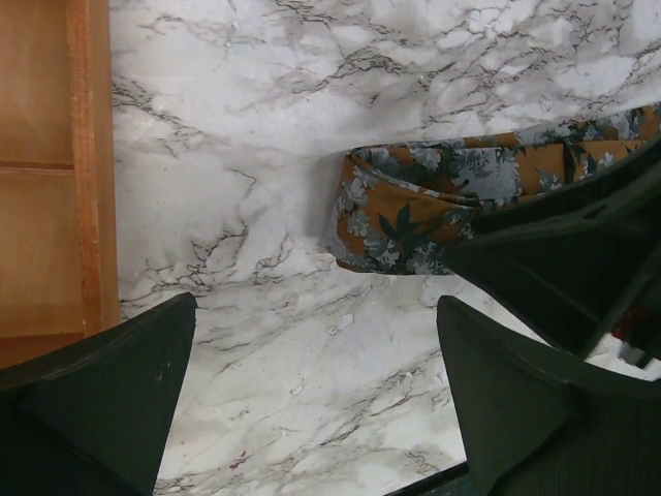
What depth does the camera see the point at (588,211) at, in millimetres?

Roughly 160 mm from the viewpoint.

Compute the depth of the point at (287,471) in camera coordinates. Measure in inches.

10.7 in.

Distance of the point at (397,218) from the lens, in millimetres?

208 mm, roughly.

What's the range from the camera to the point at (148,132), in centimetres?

19.6 cm from the camera.

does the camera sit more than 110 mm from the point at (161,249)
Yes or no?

yes

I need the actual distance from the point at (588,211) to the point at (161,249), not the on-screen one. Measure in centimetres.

19.9 cm

